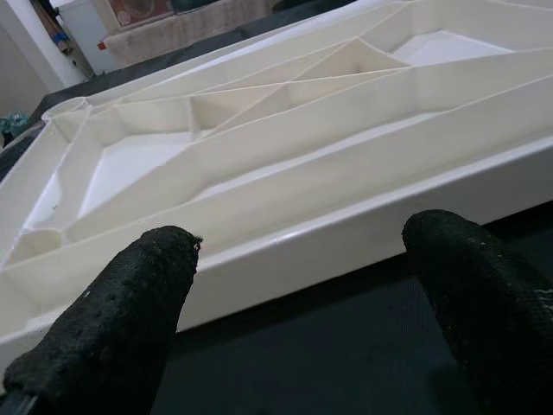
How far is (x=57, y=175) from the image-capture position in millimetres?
254

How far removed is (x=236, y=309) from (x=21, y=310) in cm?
9.1

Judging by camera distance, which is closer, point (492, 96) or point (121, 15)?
point (492, 96)

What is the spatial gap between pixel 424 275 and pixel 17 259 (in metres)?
0.17

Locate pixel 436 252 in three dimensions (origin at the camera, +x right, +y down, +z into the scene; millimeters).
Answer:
(37, 10, 85)

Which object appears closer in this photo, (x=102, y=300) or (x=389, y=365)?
(x=102, y=300)

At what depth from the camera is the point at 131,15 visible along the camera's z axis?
968mm

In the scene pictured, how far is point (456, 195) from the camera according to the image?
0.420 ft

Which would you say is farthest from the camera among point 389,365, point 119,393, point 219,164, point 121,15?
point 121,15

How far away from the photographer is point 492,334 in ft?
0.22

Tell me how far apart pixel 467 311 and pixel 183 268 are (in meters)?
0.07

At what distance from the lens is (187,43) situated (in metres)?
1.00

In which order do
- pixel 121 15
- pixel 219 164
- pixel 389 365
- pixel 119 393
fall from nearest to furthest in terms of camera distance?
pixel 119 393 < pixel 389 365 < pixel 219 164 < pixel 121 15

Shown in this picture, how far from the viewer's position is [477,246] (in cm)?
7.4

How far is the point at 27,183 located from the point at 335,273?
9.05 inches

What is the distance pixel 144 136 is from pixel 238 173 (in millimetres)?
156

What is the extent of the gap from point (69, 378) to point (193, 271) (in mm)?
48

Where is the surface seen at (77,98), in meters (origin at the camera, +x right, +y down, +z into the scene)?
(-0.203, -0.110, 0.347)

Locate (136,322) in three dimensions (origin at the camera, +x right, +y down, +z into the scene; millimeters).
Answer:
(-27, 21, 67)

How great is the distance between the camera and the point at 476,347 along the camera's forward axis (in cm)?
7.1

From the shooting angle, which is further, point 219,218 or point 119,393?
point 219,218

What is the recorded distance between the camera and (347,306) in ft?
0.50

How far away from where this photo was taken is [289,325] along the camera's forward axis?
15.4cm
